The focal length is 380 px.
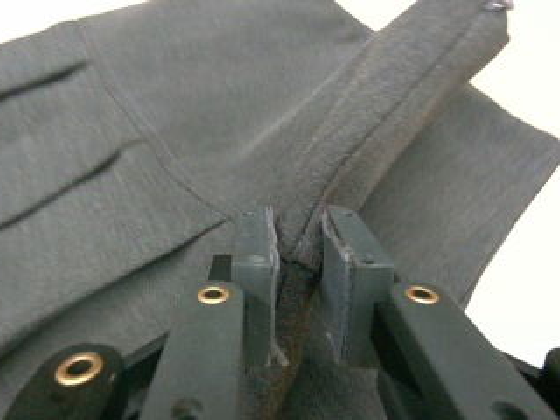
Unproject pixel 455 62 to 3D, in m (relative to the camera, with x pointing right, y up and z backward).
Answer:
(0.060, 0.051, -0.134)

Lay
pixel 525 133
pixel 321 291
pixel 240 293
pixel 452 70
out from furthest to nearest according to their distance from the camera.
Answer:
1. pixel 525 133
2. pixel 452 70
3. pixel 321 291
4. pixel 240 293

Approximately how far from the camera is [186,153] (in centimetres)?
17.6

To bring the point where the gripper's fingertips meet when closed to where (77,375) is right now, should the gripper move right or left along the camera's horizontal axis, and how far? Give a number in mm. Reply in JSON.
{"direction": "left", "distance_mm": 34}

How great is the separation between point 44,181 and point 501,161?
0.209 m

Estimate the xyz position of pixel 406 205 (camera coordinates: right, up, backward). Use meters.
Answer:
(0.055, 0.002, -0.169)

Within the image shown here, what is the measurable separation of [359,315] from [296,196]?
5.2 cm

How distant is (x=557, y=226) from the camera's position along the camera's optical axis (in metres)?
0.163

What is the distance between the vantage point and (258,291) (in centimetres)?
7.6

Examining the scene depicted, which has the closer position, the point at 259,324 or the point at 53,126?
the point at 259,324

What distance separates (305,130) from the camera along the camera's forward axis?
0.162 metres

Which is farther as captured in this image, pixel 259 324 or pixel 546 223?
pixel 546 223

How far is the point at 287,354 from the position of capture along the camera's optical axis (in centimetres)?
10.7

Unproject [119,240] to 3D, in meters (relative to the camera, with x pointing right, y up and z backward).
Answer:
(-0.066, -0.013, -0.154)

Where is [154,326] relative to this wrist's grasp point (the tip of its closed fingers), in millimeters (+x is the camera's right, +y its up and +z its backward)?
(-48, -36, -23)

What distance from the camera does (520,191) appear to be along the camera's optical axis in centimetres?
17.2

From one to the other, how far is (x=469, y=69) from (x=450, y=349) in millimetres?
116

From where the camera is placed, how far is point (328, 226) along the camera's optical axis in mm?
96

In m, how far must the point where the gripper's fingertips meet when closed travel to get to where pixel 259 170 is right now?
0.061

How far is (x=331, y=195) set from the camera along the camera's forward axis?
12.0 cm

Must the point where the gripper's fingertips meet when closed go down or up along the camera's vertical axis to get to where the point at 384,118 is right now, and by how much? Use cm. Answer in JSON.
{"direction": "up", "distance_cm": 3.6}

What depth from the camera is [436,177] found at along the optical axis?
17.7 centimetres

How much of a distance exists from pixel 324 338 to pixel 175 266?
65mm

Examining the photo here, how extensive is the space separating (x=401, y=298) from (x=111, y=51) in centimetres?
19.6

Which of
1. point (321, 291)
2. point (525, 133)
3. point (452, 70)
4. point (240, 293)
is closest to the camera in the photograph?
point (240, 293)

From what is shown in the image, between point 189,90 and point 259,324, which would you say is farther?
point 189,90

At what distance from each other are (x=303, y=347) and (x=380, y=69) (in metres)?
0.097
